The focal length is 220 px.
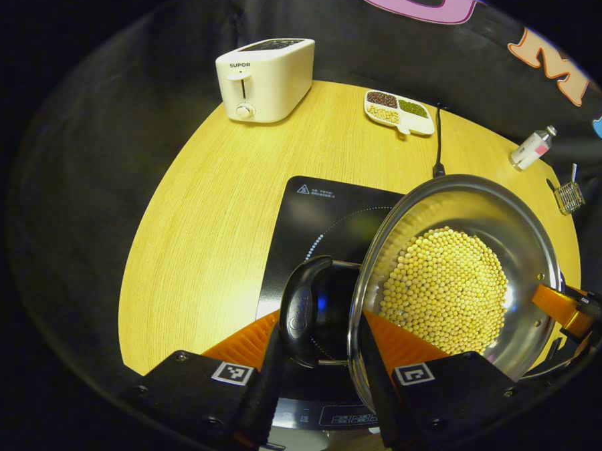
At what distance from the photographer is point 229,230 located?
0.874ft

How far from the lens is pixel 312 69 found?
1.157ft

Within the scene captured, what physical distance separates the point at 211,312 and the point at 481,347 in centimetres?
32.1

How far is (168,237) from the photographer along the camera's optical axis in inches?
10.14

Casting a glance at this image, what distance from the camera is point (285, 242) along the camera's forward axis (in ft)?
0.694

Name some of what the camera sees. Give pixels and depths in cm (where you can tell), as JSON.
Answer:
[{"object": "black induction cooktop", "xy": [325, 208], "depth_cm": 22.4}, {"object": "steel pot", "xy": [518, 248]}, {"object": "white toaster", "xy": [265, 77], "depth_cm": 24.4}]

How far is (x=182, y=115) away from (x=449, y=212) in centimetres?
47.4

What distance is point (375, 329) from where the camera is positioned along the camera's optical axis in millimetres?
105

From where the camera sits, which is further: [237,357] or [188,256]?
[188,256]

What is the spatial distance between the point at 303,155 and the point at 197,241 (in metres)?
0.214

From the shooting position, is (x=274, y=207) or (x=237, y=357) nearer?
(x=237, y=357)

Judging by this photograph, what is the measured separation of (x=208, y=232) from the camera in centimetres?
26.4

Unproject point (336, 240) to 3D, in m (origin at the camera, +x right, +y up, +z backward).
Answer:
(0.035, -0.017, -0.209)

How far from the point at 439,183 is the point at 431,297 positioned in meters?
0.122

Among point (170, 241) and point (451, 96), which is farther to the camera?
point (451, 96)

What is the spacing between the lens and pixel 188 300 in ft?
0.738

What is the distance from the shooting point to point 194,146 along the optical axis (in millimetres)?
327

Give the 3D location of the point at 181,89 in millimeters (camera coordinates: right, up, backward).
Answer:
(-249, 301, -293)
